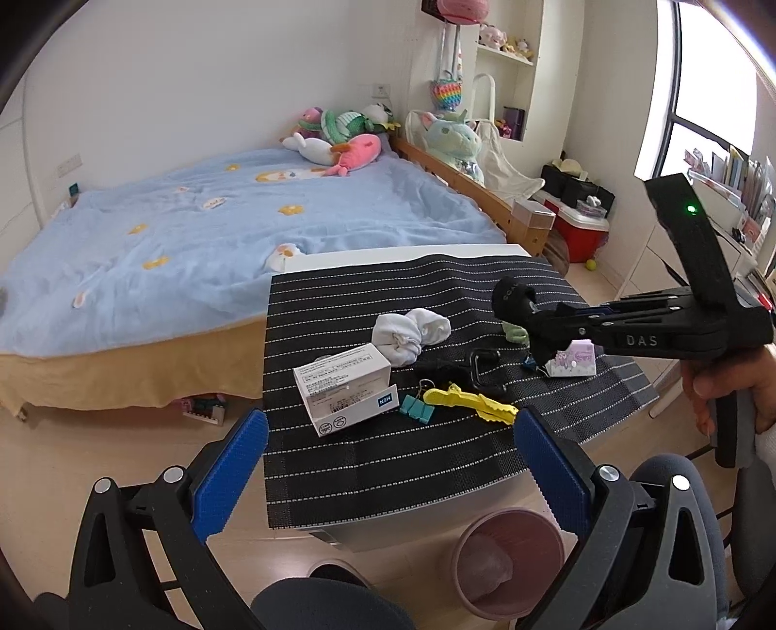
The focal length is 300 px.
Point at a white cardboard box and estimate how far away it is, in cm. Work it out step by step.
Position in the image: (345, 388)
Opposite edges: (303, 404), (391, 371)
Size in the image = sqrt((391 - 303)^2 + (404 - 371)^2) = 94 px
True size ≈ 6.7 cm
Distance from the camera = focal length * true size / size in the image = 300 * 6.7 / 94 = 21.4 cm
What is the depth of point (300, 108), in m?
1.10
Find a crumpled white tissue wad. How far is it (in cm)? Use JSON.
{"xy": [408, 335], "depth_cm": 26.2}
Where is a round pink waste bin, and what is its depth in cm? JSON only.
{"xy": [509, 567], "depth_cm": 44.8}
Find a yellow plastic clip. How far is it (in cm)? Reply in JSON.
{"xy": [471, 405], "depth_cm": 23.2}
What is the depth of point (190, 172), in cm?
101.7
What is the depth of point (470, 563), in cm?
45.7
